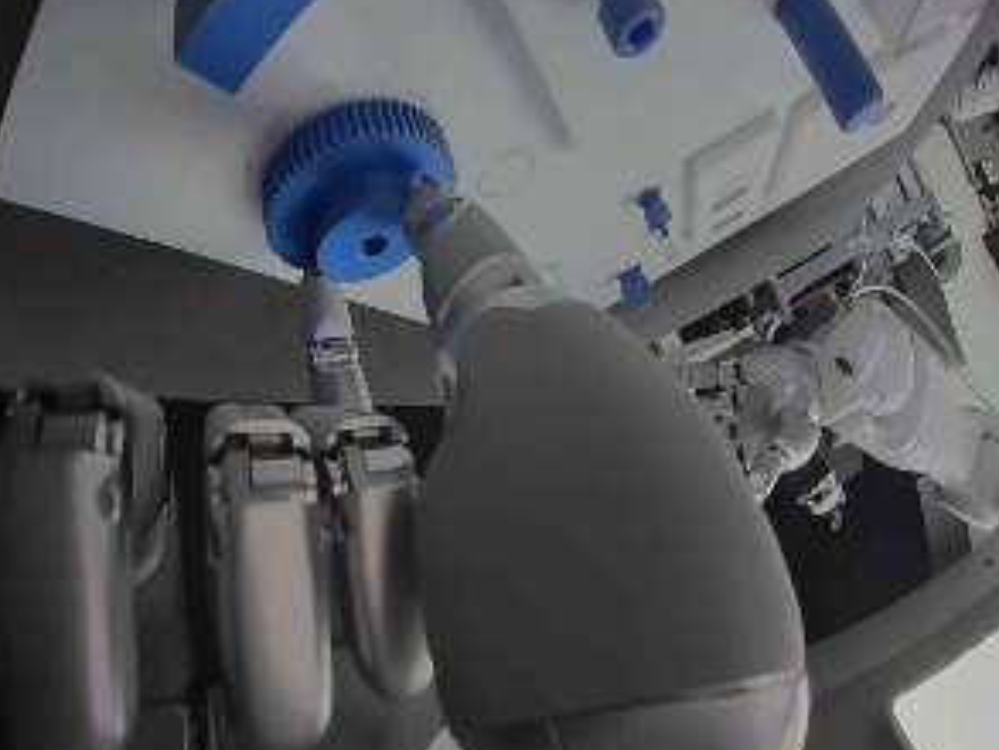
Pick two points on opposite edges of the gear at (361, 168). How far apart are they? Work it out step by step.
Actual size ≈ 4.9 cm
Opposite edges: (302, 267), (401, 104)
Apparent size = √((401 − 302)² + (267 − 104)²) = 191 px
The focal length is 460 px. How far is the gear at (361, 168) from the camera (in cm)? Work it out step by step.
Depth = focal length × actual size ÷ apparent size = 460 × 4.9 ÷ 191 = 11.8 cm
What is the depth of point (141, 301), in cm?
15.6
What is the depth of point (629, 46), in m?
0.09
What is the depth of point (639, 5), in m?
0.08
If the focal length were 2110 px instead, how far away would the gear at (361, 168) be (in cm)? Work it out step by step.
Depth = focal length × actual size ÷ apparent size = 2110 × 4.9 ÷ 191 = 54.1 cm
